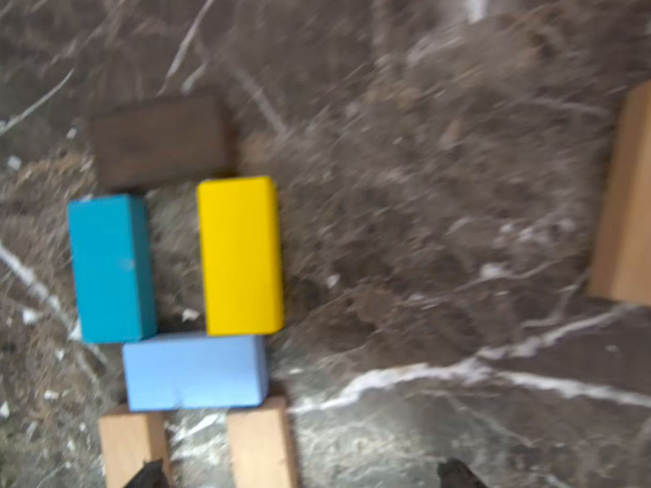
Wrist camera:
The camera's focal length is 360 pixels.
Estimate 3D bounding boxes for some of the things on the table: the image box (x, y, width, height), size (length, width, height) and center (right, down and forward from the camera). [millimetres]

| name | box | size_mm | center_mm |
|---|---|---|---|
| blue block | [68, 195, 89, 148] | [59, 32, 15] | [-95, 12, 158] |

